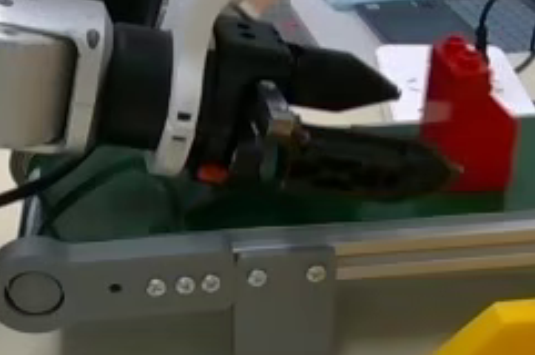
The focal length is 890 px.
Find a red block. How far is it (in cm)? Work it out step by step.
Position in the image: (469, 125)
Edges: (433, 56), (499, 189)
Size in pixels = √((499 − 433)² + (189 − 56)²) = 148 px
Real size ≈ 6.2 cm
Distance = focal length × real size / size in pixels = 890 × 6.2 / 148 = 37.3 cm
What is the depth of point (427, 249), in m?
0.350
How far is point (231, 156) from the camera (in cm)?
33.5
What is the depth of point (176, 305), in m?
0.344
